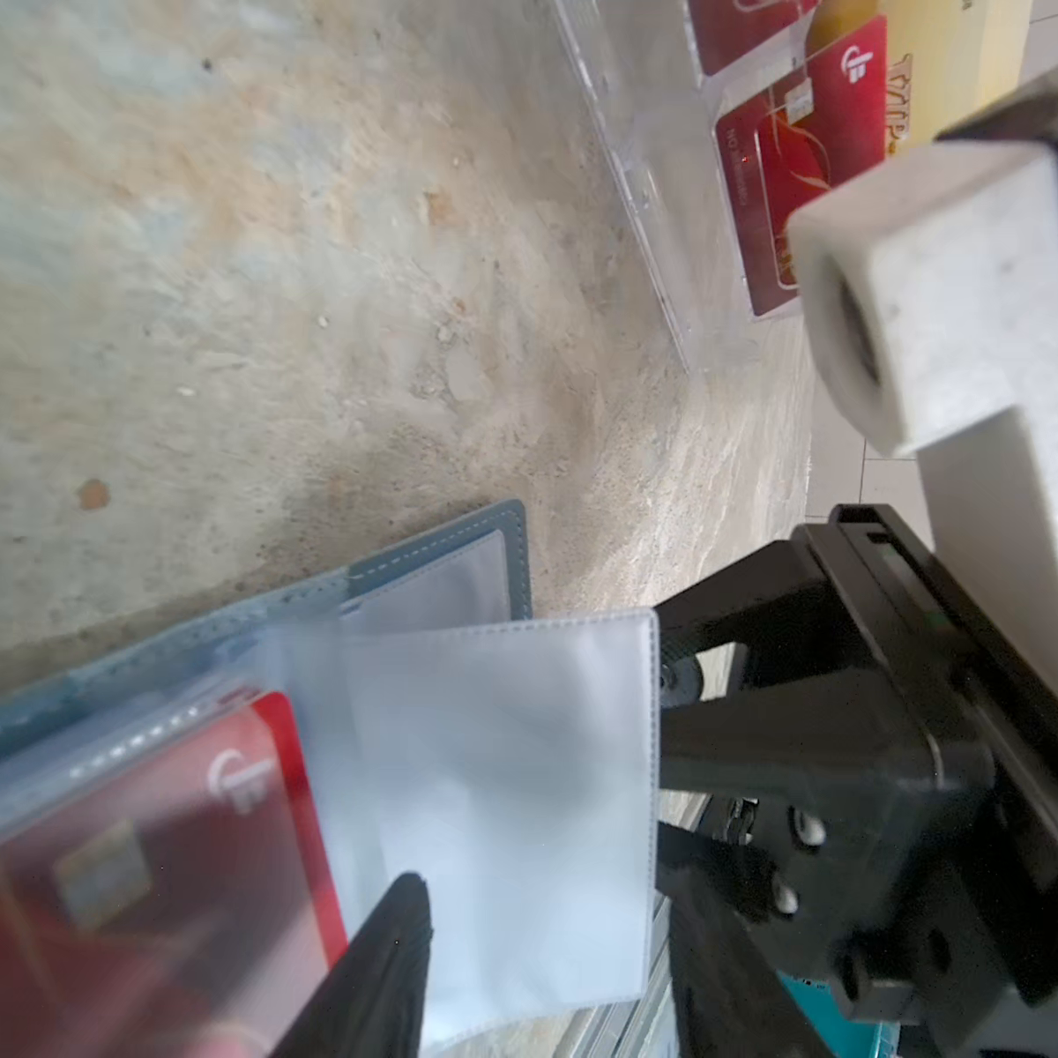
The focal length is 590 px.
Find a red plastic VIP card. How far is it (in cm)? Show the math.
Location: (803, 137)
Edges: (726, 185), (885, 151)
Size in pixels = √((885 - 726)² + (185 - 151)²) = 163 px
Physical size ≈ 5.6 cm
Depth = focal length · physical size / size in pixels = 590 · 5.6 / 163 = 20.3 cm
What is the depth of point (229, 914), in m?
0.09
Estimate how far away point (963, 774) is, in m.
0.09
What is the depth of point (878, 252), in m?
0.07
